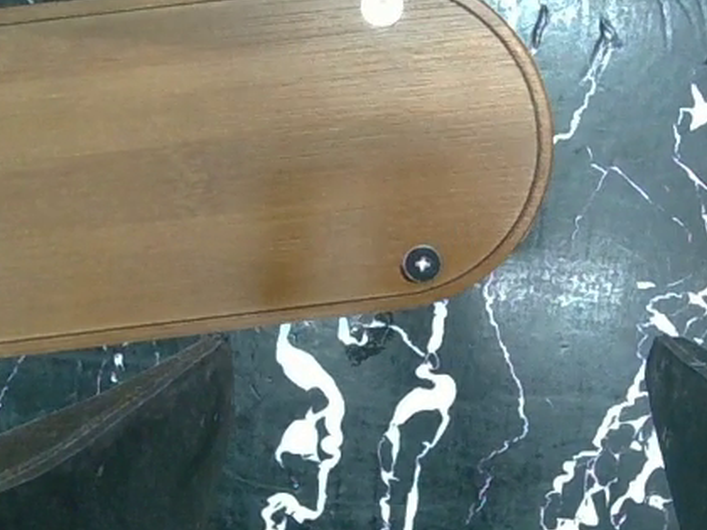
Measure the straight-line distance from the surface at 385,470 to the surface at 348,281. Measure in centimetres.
8.5 centimetres.
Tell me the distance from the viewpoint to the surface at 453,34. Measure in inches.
8.1 inches.
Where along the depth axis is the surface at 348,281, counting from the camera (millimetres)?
226 millimetres.
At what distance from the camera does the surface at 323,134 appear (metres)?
0.216 metres.
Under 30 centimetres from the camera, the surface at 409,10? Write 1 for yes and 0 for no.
1
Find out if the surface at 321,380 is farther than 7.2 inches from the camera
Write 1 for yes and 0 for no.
1
